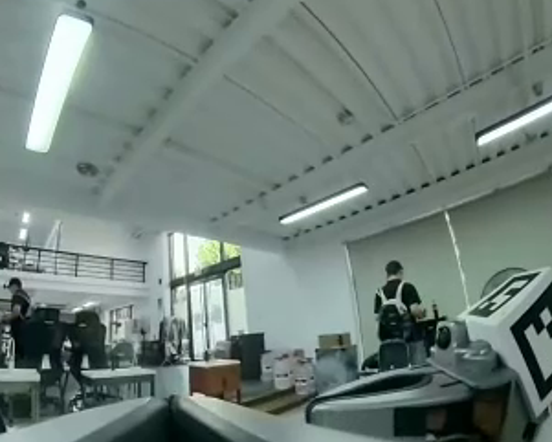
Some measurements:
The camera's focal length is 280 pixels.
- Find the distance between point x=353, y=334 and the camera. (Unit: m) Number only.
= 5.37
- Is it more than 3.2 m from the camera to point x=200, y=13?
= No
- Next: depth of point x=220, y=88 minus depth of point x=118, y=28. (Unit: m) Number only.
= 0.79
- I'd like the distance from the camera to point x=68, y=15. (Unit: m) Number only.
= 1.02
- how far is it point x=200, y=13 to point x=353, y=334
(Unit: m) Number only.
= 5.50
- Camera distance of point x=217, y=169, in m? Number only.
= 3.38
